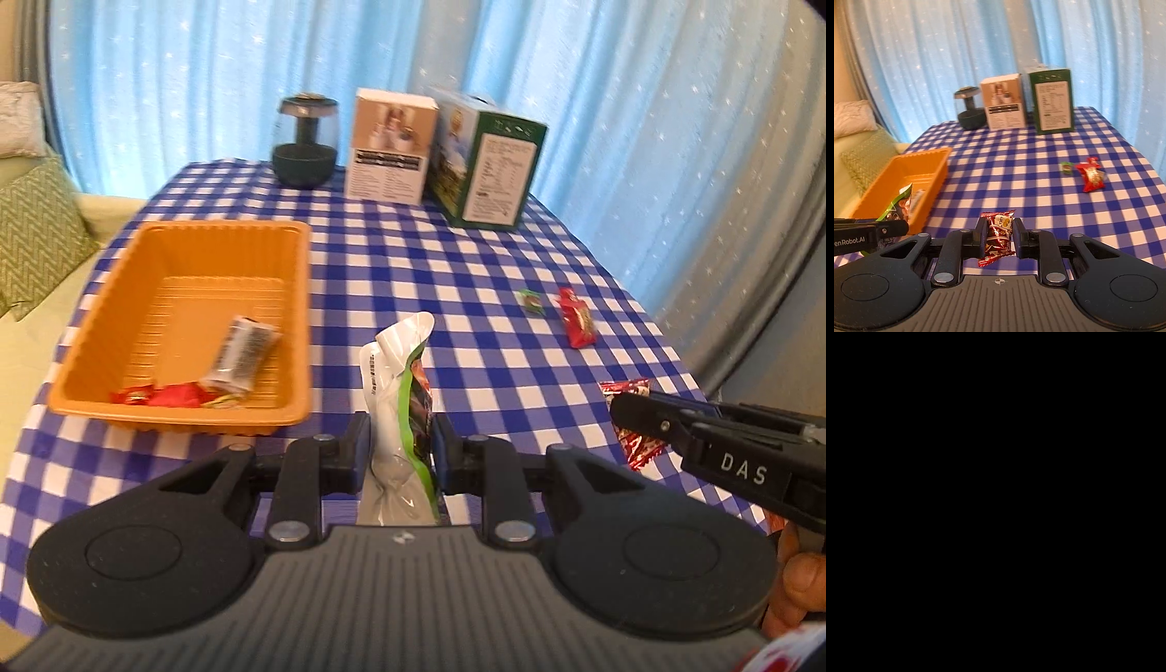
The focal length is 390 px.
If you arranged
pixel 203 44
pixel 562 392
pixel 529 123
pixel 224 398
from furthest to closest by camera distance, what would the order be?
pixel 203 44
pixel 529 123
pixel 562 392
pixel 224 398

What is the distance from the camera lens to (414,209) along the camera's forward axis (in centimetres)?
65.3

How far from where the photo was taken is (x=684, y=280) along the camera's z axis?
1.042 m

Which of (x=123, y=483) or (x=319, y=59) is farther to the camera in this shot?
(x=319, y=59)

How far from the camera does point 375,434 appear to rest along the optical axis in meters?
0.135

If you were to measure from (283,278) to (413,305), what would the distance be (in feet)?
0.521

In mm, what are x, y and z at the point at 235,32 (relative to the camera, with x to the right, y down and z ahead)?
(-417, -733, 680)

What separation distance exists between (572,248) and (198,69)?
1.013 metres

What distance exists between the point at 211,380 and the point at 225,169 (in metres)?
0.576

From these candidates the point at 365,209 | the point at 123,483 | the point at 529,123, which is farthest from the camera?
the point at 365,209

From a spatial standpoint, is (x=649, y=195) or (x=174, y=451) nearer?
(x=174, y=451)

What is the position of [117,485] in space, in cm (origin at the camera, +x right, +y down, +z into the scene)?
(-22.7, 12.6, 22.4)

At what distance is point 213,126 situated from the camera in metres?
0.868

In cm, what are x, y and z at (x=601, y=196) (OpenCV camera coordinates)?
(52.5, -34.4, 88.4)

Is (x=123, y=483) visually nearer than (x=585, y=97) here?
Yes

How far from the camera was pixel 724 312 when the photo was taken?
0.953 meters

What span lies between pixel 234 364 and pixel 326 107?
1.625 feet

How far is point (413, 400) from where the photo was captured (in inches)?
5.83

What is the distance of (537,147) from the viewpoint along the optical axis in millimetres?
544

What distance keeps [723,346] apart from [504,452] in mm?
1455

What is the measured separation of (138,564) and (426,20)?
0.879 m

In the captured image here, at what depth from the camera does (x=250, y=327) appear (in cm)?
35.0

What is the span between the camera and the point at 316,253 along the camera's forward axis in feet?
1.629
